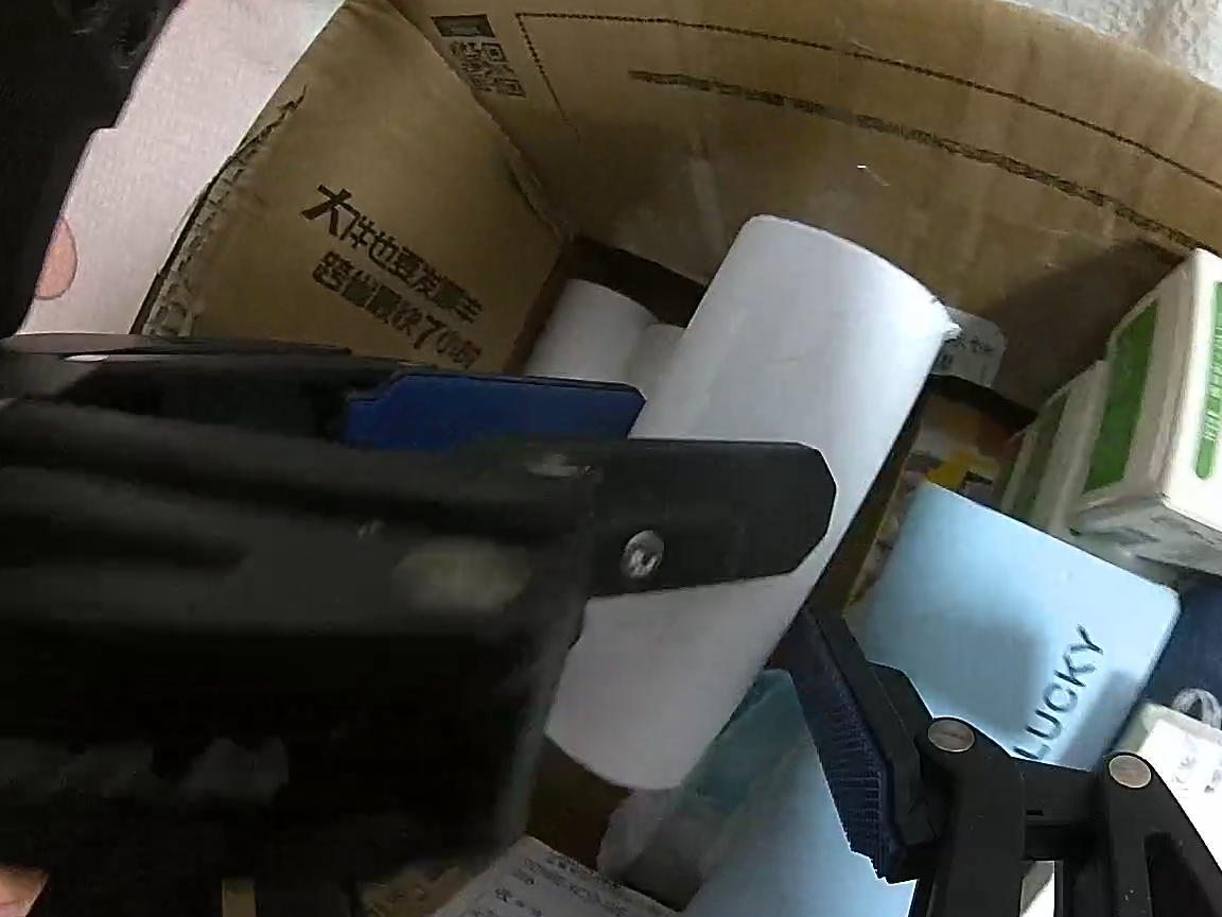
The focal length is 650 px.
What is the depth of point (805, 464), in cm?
8.6
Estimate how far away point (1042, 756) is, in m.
0.093
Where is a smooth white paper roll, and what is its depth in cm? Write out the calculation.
Pixel: (589, 339)
Edges: (547, 323), (629, 359)
Apparent span = sqrt((629 - 547)**2 + (359 - 323)**2) = 90 px
Actual span ~ 3.6 cm
Depth = focal length * actual span / apparent span = 650 * 3.6 / 90 = 26.0 cm
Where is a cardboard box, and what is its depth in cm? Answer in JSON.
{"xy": [636, 99], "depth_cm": 14.6}
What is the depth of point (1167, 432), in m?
0.081
